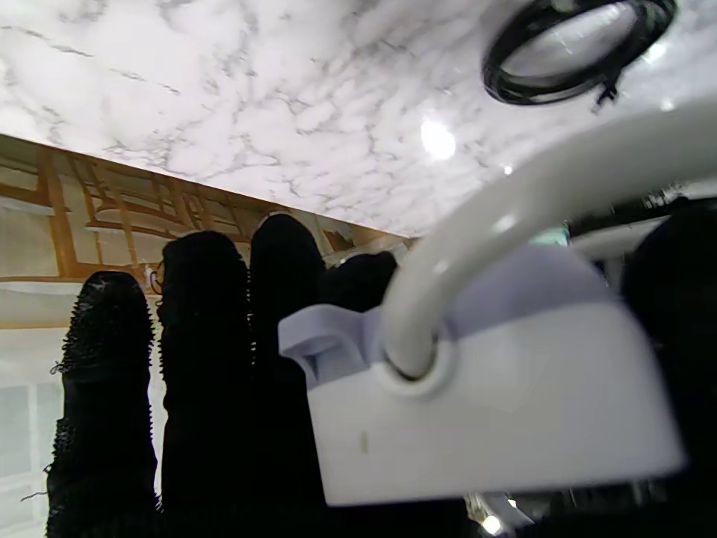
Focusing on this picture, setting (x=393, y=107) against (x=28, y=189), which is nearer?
(x=393, y=107)

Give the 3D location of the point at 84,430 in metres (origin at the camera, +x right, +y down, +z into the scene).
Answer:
(-0.063, 0.037, 0.086)

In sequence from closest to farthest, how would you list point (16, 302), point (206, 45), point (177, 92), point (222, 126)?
1. point (206, 45)
2. point (177, 92)
3. point (222, 126)
4. point (16, 302)

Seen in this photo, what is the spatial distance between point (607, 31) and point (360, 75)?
0.624ft

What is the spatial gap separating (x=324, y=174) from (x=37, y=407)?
0.44 metres

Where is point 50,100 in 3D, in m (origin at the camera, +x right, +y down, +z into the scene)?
(-0.247, -0.136, 0.301)

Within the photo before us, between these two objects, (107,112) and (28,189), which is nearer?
(107,112)

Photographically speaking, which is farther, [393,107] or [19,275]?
[19,275]

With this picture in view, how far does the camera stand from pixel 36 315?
18.18 inches

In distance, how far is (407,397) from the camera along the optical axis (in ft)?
0.21

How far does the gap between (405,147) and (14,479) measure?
0.57 meters

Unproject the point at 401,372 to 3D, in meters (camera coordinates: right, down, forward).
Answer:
(0.006, 0.016, 0.064)

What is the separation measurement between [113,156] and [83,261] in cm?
21.9

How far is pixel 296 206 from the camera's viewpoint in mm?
624

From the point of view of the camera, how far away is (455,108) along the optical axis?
16.49 inches

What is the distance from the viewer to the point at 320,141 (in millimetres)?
443

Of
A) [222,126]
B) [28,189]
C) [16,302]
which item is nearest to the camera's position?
[222,126]

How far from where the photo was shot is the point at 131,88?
30.8cm

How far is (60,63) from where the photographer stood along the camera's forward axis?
26.9cm

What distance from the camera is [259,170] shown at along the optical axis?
1.586 feet

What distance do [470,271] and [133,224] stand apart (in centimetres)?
69.1

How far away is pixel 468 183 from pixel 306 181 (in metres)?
0.25

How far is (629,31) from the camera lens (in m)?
0.34
